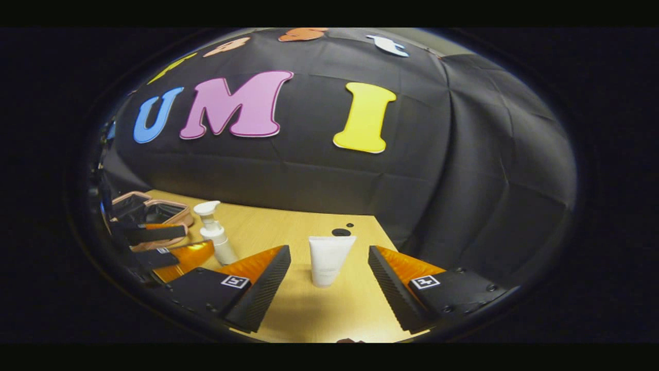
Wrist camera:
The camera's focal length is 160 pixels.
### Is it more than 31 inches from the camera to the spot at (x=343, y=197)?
No.

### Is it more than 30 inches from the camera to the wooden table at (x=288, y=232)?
No.

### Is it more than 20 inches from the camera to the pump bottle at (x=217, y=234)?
No.

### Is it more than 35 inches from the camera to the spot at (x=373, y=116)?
No.

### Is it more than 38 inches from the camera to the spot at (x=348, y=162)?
No.

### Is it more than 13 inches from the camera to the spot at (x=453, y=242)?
Yes.

